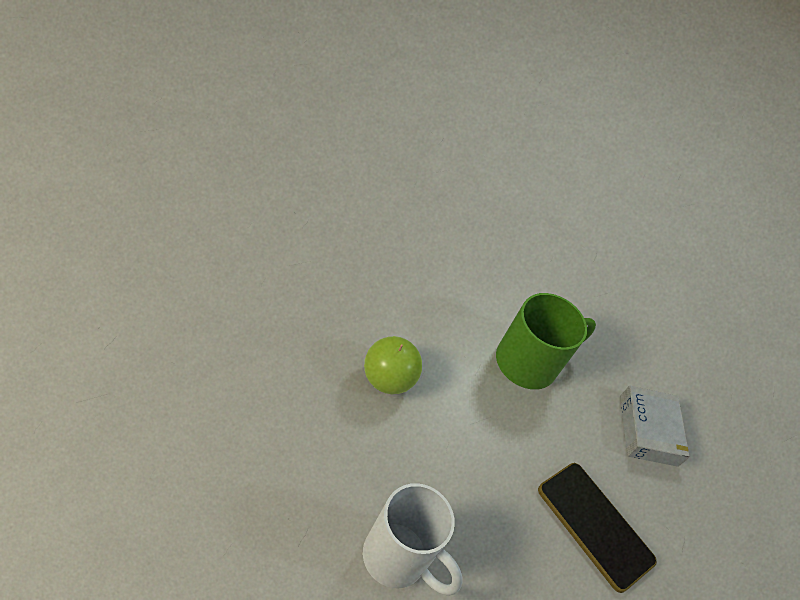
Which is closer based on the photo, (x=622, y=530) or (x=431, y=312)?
(x=622, y=530)

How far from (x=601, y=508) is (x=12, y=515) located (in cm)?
62.8

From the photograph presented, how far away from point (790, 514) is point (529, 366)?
0.381 metres

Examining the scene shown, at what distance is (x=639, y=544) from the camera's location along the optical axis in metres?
0.854

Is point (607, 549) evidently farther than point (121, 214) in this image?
No

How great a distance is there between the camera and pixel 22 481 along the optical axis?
0.740 metres

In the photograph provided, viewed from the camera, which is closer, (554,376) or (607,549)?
(607,549)

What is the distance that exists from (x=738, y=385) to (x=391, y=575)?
60.1 centimetres

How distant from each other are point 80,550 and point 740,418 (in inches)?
32.78

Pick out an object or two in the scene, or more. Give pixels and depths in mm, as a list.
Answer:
- mug [551,327]: 986 mm
- box [653,426]: 939 mm

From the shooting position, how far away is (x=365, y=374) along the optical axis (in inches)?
36.08

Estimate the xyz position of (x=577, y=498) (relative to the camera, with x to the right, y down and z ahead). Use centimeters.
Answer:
(20.7, 23.2, 87.2)

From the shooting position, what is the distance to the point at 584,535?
844 mm

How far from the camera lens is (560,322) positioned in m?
0.971

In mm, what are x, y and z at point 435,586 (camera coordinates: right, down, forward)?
(35, 286, 745)

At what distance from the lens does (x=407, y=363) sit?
2.843ft

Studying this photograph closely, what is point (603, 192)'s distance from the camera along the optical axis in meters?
1.257

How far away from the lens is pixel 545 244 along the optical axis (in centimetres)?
114.2
